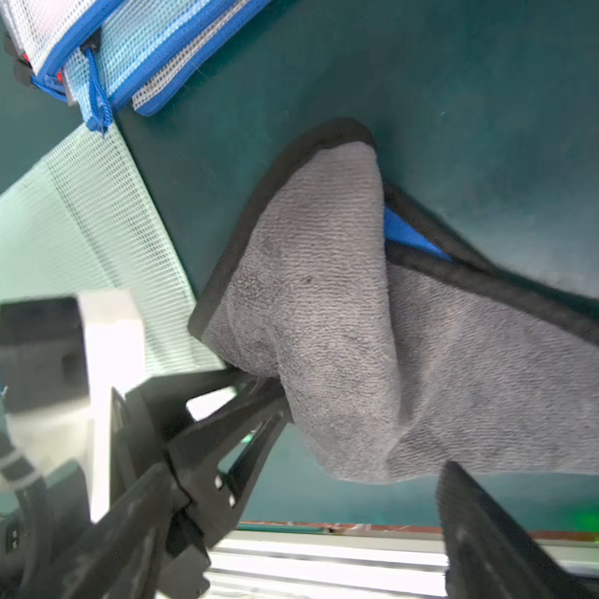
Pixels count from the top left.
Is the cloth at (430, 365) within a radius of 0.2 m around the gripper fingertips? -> Yes.
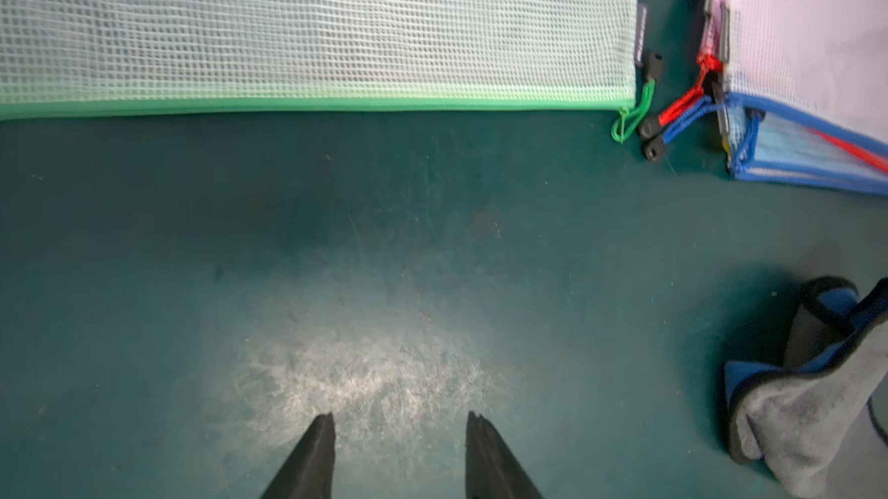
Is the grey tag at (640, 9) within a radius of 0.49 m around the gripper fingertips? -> Yes.
